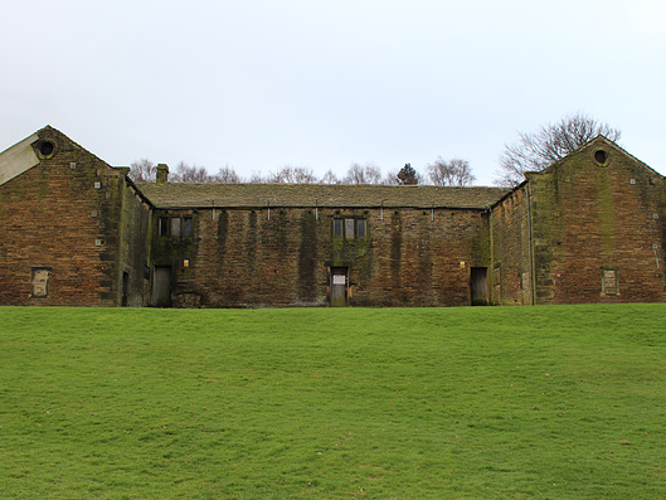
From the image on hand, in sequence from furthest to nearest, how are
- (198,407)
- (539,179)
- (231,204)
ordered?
1. (231,204)
2. (539,179)
3. (198,407)

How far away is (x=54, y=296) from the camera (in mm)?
25530

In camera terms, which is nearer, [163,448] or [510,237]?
[163,448]

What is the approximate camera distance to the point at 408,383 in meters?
13.0

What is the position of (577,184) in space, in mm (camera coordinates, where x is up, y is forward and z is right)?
(2973, 27618, 11092)

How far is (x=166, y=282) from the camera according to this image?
31888 mm

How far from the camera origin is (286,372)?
1374cm

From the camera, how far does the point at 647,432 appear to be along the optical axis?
408 inches

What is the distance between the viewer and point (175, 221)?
3220 centimetres

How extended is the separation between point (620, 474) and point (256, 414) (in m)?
5.88

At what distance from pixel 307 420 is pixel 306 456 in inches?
64.1

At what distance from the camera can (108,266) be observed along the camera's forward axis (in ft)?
84.3

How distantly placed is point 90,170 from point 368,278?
1443cm

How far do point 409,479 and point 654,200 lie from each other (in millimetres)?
24839

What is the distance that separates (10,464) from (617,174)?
27091mm

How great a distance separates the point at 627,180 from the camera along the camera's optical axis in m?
28.1

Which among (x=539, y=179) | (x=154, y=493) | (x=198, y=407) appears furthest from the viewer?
(x=539, y=179)

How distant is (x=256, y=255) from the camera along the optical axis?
31529 mm

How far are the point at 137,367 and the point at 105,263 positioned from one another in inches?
511

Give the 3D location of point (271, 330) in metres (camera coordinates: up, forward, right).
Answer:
(-2.42, 18.26, -1.85)

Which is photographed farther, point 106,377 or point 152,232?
point 152,232

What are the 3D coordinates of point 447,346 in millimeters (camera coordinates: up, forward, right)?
(-2557, 16048, 3021)

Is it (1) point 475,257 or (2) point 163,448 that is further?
(1) point 475,257
